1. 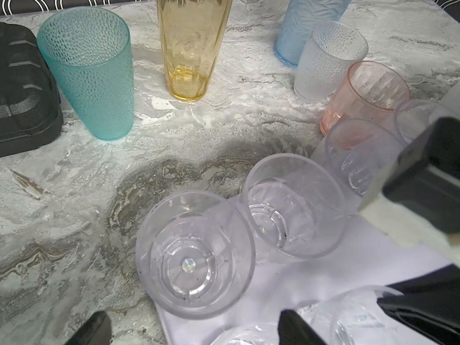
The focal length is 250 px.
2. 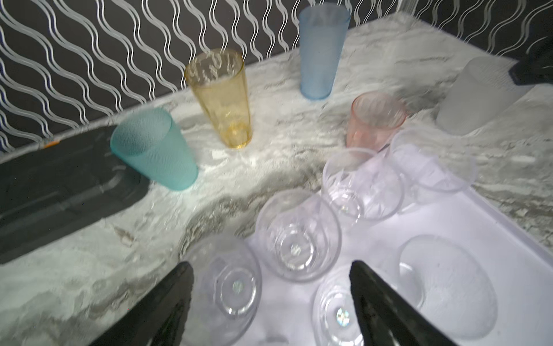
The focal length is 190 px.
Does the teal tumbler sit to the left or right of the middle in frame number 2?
left
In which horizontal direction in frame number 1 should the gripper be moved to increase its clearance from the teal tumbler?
right
